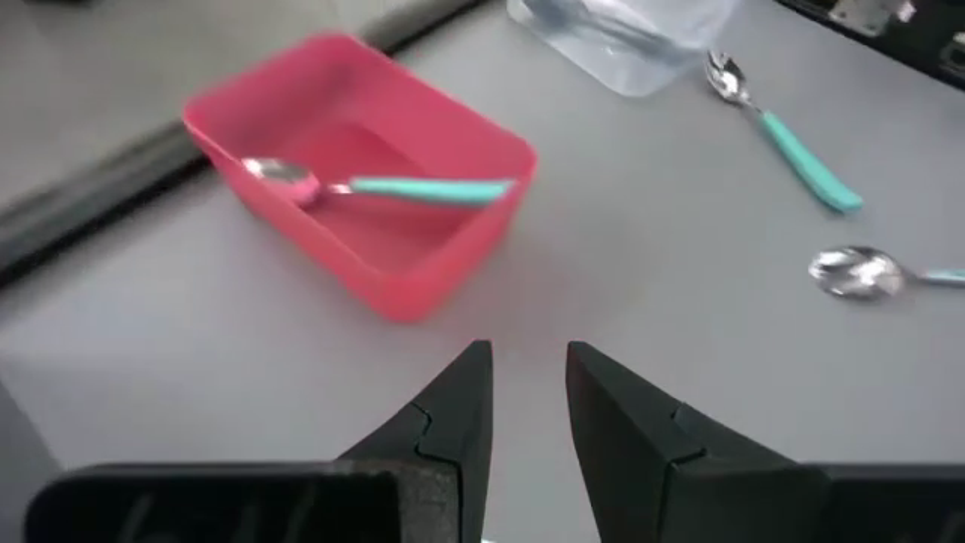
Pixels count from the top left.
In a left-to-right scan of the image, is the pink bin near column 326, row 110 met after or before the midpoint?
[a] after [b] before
b
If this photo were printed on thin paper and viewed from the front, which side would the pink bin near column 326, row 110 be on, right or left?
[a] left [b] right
a
